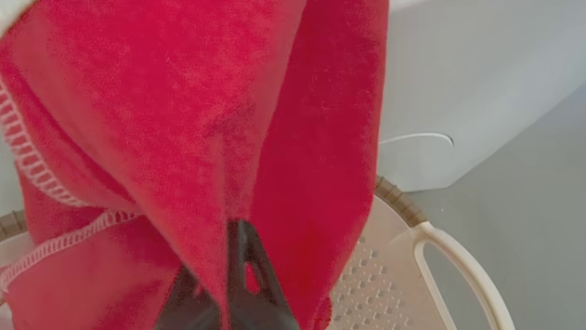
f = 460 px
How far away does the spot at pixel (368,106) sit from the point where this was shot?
15.6 cm.

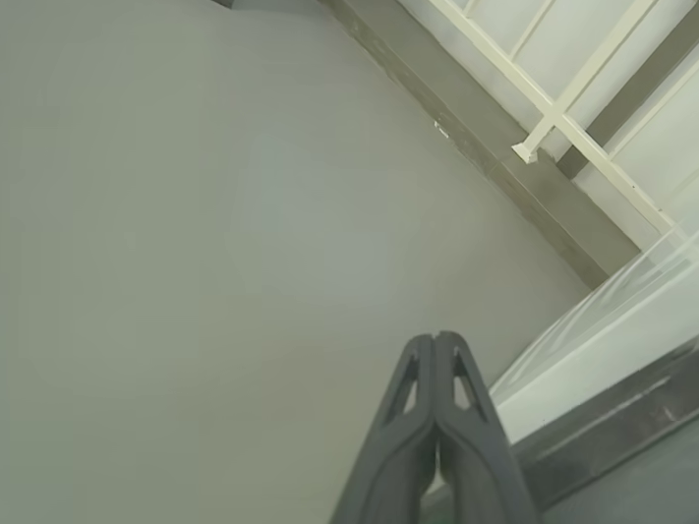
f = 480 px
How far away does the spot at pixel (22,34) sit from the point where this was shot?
88.6 cm.

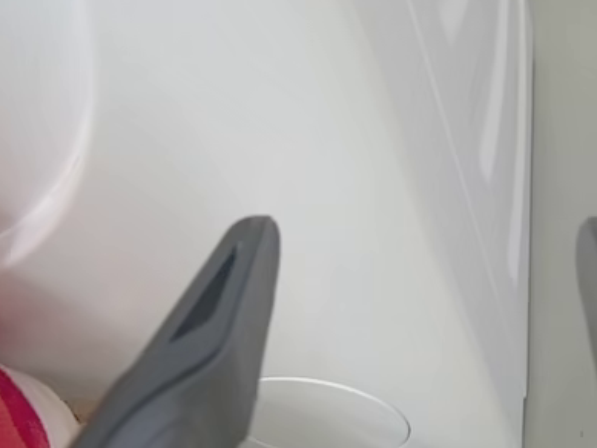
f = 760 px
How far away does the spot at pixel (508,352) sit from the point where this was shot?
39.9 cm.

